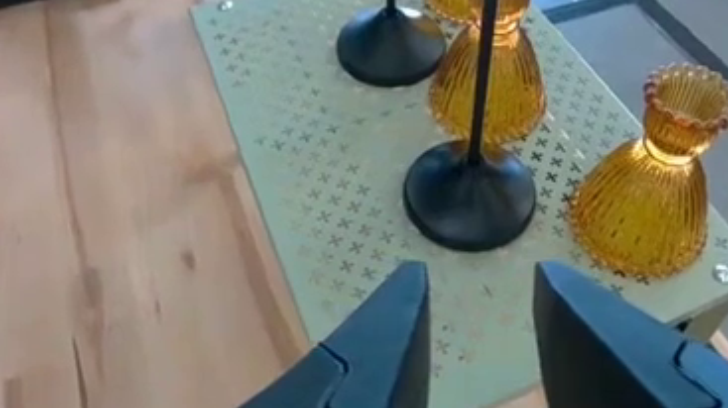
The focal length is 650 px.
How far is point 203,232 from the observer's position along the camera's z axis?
1.649 feet

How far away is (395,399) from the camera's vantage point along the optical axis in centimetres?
6.6

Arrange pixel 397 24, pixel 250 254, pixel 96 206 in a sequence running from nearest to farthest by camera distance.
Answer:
pixel 397 24, pixel 250 254, pixel 96 206

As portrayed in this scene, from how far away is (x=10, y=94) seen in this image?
23.90 inches

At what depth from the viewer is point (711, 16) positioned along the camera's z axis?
189.2 cm

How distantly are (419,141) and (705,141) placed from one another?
0.16m

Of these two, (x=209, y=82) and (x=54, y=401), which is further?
(x=209, y=82)

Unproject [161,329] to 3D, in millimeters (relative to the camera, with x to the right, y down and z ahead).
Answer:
(-135, 85, 457)

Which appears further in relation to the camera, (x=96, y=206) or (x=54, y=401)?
(x=96, y=206)

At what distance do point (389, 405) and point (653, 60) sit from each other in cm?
196.5

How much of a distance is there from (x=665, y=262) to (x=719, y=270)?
3.0 cm

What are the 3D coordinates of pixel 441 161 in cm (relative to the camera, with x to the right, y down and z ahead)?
(4.0, -2.2, 33.1)

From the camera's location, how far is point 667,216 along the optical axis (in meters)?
0.28

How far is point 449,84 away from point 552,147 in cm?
6.9

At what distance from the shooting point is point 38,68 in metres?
0.63

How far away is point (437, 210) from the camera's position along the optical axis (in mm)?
319

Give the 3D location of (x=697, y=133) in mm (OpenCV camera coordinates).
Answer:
(135, -29, 249)

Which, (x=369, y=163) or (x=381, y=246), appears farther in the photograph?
(x=369, y=163)

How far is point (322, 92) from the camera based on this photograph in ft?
1.28

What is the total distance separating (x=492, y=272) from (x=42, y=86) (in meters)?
0.48

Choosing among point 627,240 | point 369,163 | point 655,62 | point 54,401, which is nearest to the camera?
point 627,240

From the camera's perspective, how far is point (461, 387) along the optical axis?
0.28 m

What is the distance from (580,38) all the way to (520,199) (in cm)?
170.5
